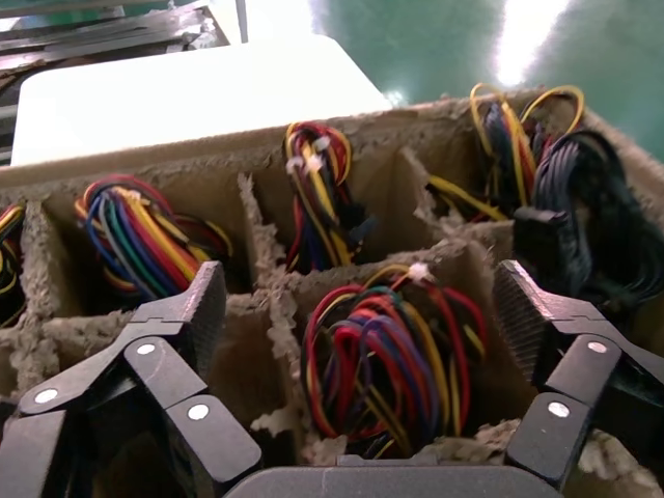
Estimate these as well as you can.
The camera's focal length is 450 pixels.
What's the range from the camera to the power supply at (393, 358)?
=> Approx. 147 mm.
Which is nearest the camera out of pixel (137, 120) and pixel (463, 393)?
=> Pixel (463, 393).
For this image, determine the depth of pixel (291, 324).
=> Approx. 182 mm.
need distance the power supply at (393, 358) to pixel (291, 324)
=> Approx. 51 mm.
Tell me how far into the scene pixel (337, 225) sits, measured from the camera.
=> Approx. 183 mm.
Kindly provide the distance between pixel (137, 120) and pixel (162, 244).
=> Approx. 612 mm.
Report the point-to-point distance between pixel (337, 225) and pixel (297, 133).
=> Approx. 44 mm.
